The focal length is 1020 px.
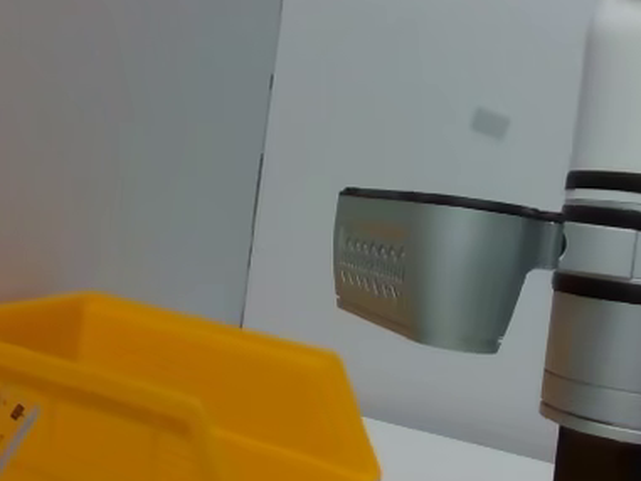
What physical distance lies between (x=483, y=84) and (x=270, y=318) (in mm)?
277

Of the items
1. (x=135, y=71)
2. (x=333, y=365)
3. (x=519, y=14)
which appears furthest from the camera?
(x=519, y=14)

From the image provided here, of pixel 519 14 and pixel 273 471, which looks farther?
pixel 519 14

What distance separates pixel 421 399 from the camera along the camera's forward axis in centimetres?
88.0

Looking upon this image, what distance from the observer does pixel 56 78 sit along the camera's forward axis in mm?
604

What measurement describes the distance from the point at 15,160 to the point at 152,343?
13.4 centimetres

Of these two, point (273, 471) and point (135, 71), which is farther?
point (135, 71)

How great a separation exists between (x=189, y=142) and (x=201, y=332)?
216mm

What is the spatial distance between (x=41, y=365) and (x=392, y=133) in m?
0.449

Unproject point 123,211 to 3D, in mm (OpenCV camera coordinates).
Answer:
(-135, -20, 699)

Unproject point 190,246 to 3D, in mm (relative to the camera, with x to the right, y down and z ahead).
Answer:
(-102, 5, 802)

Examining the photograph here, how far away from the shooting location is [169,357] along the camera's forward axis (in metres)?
0.608

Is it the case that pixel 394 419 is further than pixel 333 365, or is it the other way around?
pixel 394 419

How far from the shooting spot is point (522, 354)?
85.0cm

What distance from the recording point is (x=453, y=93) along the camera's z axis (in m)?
0.847

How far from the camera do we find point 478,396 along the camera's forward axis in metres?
0.864

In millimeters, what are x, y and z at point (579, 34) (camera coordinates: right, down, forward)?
(204, -163, 812)

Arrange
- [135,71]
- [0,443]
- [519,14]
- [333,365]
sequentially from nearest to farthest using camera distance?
[0,443]
[333,365]
[135,71]
[519,14]

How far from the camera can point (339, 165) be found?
88.2 centimetres

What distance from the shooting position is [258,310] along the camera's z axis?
91.7 centimetres

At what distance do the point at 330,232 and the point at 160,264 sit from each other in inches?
7.22

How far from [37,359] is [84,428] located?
0.132 feet

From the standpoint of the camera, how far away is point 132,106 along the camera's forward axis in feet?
2.249
